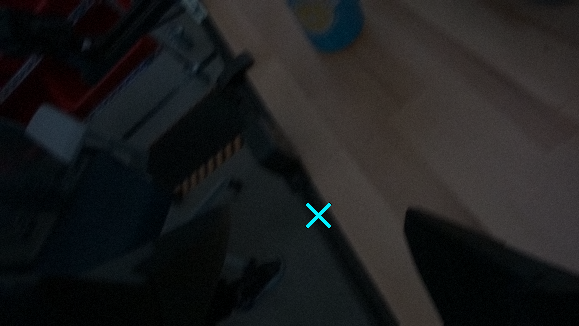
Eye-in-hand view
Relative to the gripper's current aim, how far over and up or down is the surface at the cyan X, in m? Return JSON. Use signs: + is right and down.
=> {"right_m": 0.017, "down_m": 0.091}
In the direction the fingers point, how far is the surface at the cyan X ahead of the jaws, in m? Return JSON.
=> {"value_m": 0.152}
